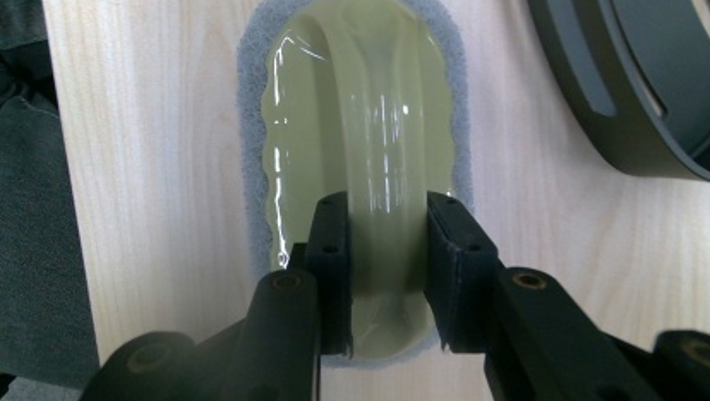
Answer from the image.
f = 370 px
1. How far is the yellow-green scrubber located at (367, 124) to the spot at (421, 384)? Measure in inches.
6.3 inches
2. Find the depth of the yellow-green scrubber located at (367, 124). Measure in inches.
3.6 inches
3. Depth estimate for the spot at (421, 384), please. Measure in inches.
7.7 inches
